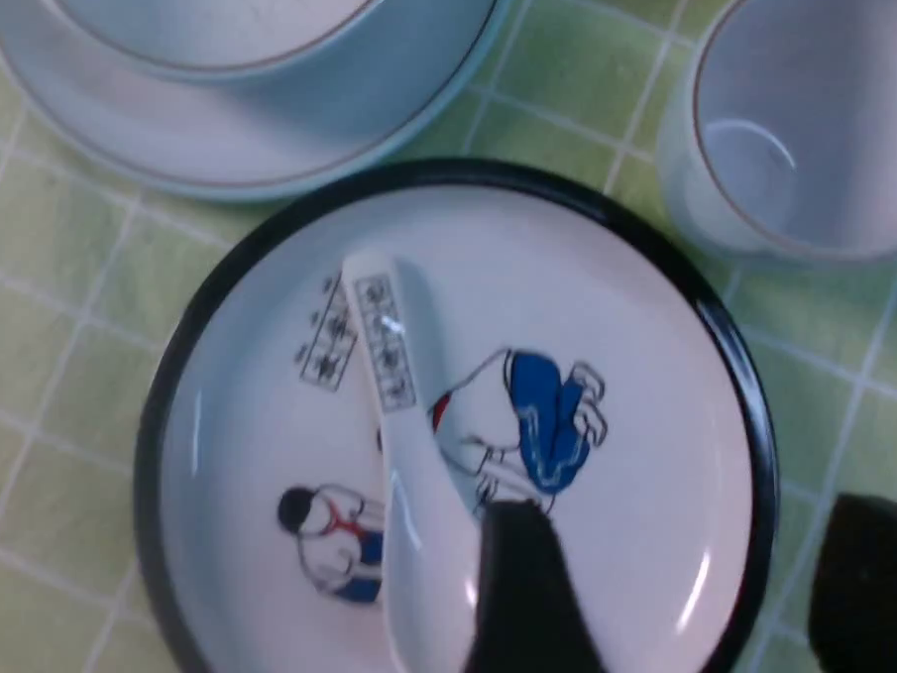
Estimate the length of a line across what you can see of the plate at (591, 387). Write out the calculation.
Real size ≈ 18.5 cm
Edges: (144, 416), (767, 416)
Apparent size = 767 - 144 = 623 px
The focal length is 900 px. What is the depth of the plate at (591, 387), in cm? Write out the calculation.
Distance from the camera = focal length * real size / apparent size = 900 * 18.5 / 623 = 26.7 cm
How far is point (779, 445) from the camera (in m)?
0.282
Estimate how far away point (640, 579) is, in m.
0.274
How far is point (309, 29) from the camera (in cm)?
28.0
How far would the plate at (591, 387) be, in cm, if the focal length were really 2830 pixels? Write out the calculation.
Distance from the camera = focal length * real size / apparent size = 2830 * 18.5 / 623 = 84.0 cm
